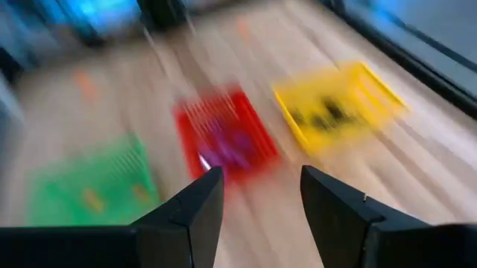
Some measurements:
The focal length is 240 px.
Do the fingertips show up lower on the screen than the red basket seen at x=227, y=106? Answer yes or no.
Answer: yes
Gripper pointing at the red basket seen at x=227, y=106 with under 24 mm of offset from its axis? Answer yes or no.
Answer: no
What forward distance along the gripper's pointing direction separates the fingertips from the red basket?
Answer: about 293 mm
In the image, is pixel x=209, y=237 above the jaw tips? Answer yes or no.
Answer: no
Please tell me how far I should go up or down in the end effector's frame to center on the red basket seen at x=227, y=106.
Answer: 43 mm down
